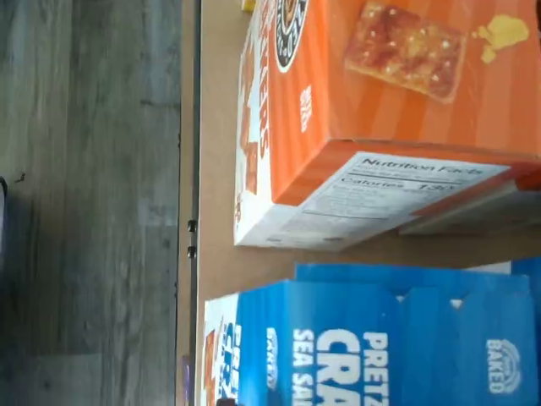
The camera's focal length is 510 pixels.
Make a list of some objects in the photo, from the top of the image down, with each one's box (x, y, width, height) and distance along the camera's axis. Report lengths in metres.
1. orange cracker box: [234, 0, 307, 250]; 0.141 m
2. orange cracker box: [401, 171, 140, 64]; 0.277 m
3. blue cracker box: [200, 281, 337, 125]; 0.122 m

